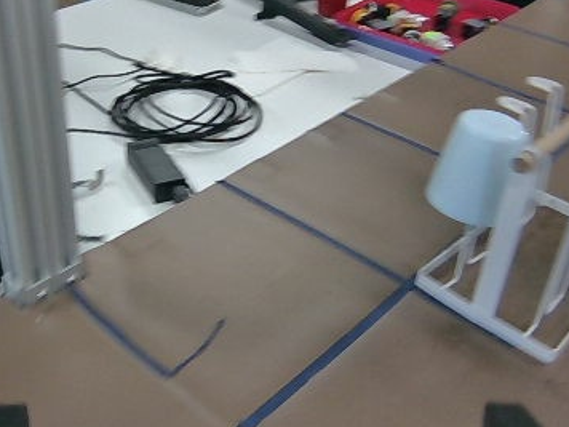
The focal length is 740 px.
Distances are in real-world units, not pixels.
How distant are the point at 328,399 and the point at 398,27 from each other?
3.017 ft

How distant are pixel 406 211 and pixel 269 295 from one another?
8.23 inches

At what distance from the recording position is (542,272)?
2.480 ft

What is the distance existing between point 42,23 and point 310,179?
0.404 meters

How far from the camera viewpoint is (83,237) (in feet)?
2.742

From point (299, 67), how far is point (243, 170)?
0.464 m

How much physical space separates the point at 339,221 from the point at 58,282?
30.0 cm

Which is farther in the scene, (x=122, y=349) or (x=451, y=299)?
(x=451, y=299)

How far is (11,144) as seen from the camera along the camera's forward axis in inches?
20.93

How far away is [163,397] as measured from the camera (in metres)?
0.578

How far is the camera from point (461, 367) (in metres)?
0.645

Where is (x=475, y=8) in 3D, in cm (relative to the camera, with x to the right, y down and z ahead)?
(37.5, -40.4, 148.0)

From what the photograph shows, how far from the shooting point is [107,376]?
587 millimetres

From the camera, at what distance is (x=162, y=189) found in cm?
89.4

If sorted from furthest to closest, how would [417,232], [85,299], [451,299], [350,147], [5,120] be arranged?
1. [350,147]
2. [417,232]
3. [451,299]
4. [85,299]
5. [5,120]

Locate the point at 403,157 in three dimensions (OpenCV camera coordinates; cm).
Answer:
(14.1, -6.8, 90.5)

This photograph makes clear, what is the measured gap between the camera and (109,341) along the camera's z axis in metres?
0.615

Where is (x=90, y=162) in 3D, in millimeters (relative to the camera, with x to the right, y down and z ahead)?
(-257, -67, 962)

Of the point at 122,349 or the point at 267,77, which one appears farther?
the point at 267,77

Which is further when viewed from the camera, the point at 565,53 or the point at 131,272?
the point at 565,53

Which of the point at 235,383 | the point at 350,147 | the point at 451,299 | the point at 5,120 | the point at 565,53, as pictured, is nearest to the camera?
the point at 5,120

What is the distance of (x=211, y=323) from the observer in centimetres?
64.6

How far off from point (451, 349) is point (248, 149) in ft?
1.526
